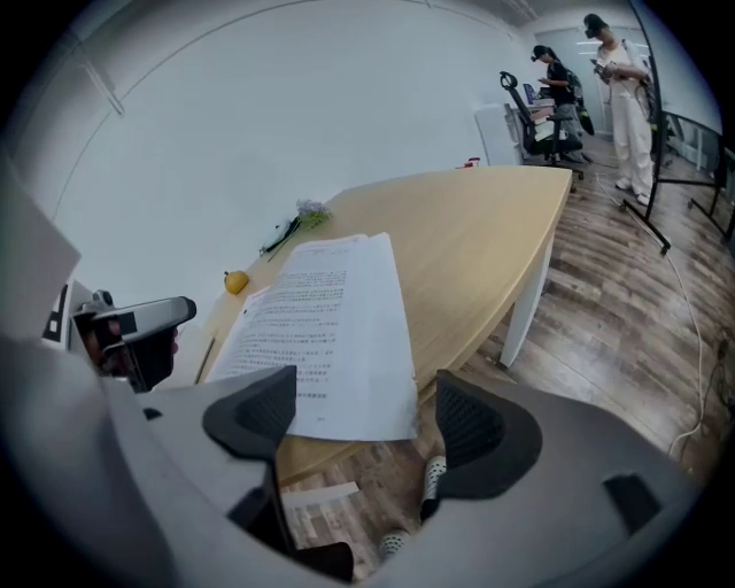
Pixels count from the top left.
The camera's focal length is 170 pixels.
(1) What's the depth of the surface at 440,354 in this frame, in centimeters? Tell me briefly.
Solution: 10.9 cm.
(2) the surface at 451,325 further from lens than the surface at 230,164
Solution: No
(3) Report the depth value at the surface at 458,304. Give it in centimeters. Tell me briefly.
Solution: I'd estimate 12.5 cm.
(4) What's the as-the-crow-flies distance from the surface at 230,164 to the surface at 451,325, in centimeters? Tell me briefly.
Solution: I get 110.7 cm.
(5) Check if the surface at 454,148 is closer to camera than the surface at 346,363.
Solution: No
(6) Looking at this photo, what's the depth of the surface at 371,345, in centimeters? Tell me briefly.
Solution: Estimated at 13.5 cm.
